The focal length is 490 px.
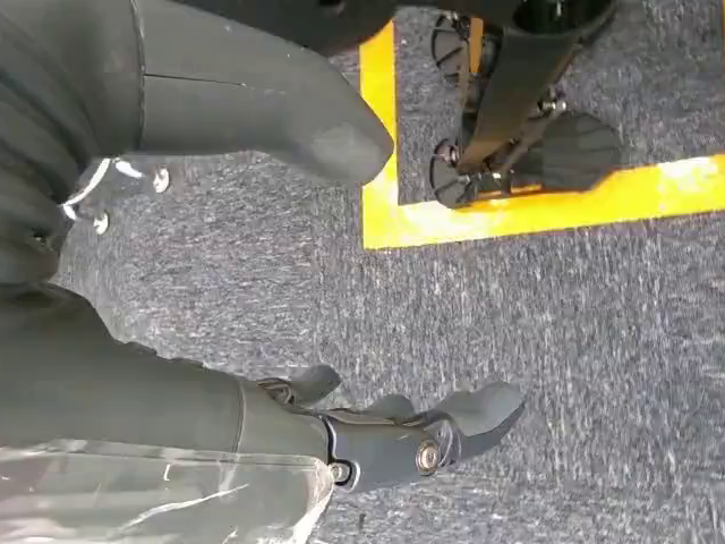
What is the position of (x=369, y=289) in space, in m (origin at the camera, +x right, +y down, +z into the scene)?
(0.012, 0.026, 0.732)

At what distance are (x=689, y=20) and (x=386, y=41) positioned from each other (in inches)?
15.83

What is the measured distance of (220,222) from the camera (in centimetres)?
89.6

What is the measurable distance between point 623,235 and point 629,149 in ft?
0.335

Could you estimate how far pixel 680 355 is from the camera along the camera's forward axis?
0.516 metres

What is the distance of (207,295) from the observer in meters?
0.899

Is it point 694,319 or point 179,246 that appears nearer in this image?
point 694,319

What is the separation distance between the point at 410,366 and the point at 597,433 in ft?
0.828

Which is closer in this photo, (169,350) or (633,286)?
(633,286)

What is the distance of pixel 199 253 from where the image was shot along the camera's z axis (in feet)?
3.009

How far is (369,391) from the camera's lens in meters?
0.719

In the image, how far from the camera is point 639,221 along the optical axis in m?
0.547

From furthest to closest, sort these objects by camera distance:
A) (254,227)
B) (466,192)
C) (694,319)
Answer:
(254,227), (466,192), (694,319)

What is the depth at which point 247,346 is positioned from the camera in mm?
842

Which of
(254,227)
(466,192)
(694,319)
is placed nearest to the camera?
(694,319)

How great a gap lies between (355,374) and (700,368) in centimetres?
44.3

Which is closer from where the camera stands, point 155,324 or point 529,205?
point 529,205

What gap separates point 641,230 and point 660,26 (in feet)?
0.785

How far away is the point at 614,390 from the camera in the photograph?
548 millimetres

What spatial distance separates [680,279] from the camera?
20.52 inches

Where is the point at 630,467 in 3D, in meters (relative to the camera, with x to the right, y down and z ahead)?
(0.304, 0.222, 0.533)

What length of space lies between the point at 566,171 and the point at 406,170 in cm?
23.0

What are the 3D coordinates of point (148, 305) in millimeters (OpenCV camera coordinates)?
(-415, 65, 980)
